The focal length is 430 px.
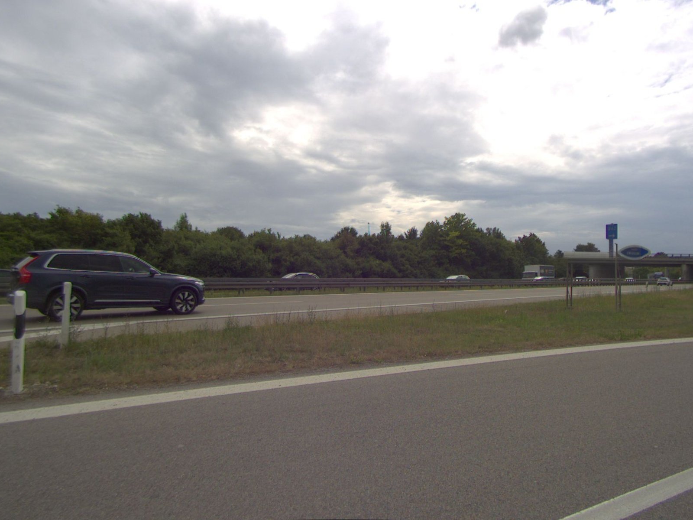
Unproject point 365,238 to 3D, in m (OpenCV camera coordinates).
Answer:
(2.85, -3.10, 62.71)

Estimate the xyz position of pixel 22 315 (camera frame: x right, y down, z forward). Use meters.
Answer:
(-8.23, 1.36, 10.82)

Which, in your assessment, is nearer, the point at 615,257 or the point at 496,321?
the point at 496,321

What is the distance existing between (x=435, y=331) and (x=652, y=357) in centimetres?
417

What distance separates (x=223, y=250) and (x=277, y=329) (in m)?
34.9

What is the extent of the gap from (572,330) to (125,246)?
35428 millimetres

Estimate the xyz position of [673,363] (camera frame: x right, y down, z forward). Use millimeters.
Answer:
(5066, 1538, 6609)

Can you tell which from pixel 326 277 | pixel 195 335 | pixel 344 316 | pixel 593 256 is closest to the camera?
pixel 195 335

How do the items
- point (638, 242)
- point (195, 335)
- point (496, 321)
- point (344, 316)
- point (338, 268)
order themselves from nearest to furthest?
point (195, 335)
point (344, 316)
point (496, 321)
point (638, 242)
point (338, 268)

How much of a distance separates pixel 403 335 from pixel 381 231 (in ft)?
187

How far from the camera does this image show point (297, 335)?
28.6 feet

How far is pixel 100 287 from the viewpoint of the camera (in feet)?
36.9

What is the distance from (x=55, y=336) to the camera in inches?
271

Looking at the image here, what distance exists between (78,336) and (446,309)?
1022cm

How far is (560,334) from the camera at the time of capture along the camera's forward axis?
916cm

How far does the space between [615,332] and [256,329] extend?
24.9 feet

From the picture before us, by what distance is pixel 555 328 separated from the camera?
35.1ft

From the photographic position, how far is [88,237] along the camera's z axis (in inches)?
1504

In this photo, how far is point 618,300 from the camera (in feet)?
79.7

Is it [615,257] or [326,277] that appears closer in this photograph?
[615,257]

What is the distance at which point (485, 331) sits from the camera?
392 inches

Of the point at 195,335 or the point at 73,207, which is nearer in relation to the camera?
the point at 195,335

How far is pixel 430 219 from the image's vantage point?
74169 millimetres
